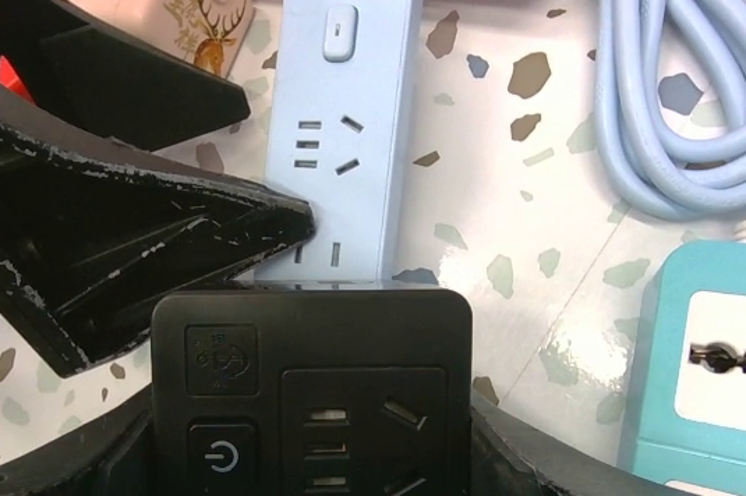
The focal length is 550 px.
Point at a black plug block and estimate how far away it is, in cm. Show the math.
Location: (313, 407)
Edge pixels: (156, 446), (469, 437)
Span in pixels = sqrt((469 - 156)^2 + (446 - 437)^2) = 313 px
Physical span: about 5.7 cm
Distance from the camera = focal length * physical span / span in pixels = 550 * 5.7 / 313 = 10.0 cm
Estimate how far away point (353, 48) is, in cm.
17.1
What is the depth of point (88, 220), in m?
0.140
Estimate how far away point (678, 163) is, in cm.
17.0
